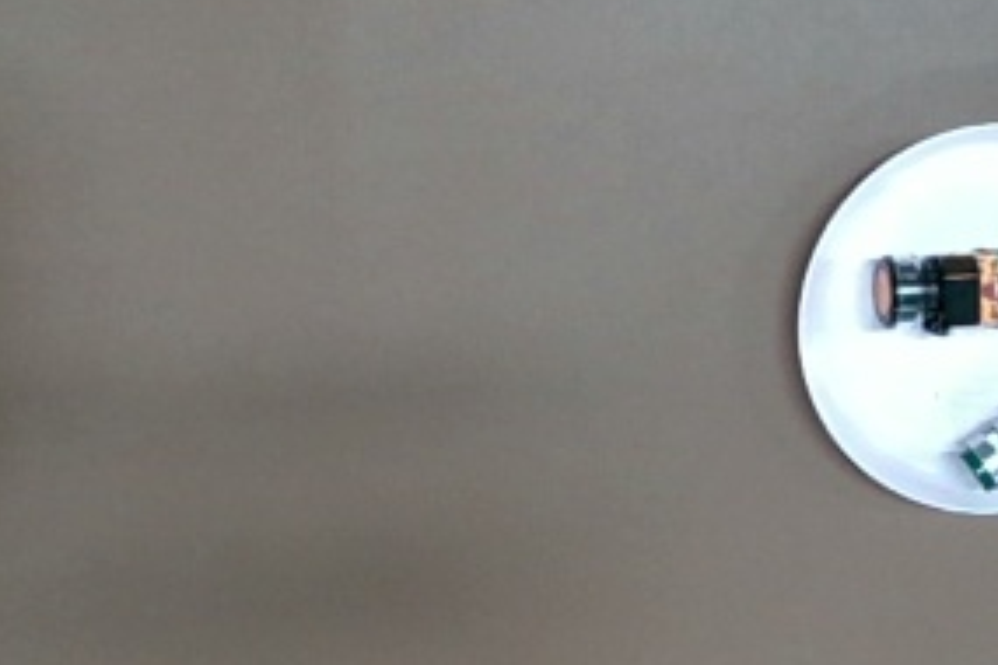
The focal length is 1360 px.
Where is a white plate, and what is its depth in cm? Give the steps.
Location: (901, 393)
Edge pixels: (996, 127), (996, 512)
Apparent span = 512 - 127 = 385 px
Actual span: about 18.2 cm
Distance = focal length * actual span / apparent span = 1360 * 18.2 / 385 = 64.3 cm
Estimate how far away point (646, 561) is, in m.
0.677
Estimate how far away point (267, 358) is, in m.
0.663
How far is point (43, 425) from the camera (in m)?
0.671
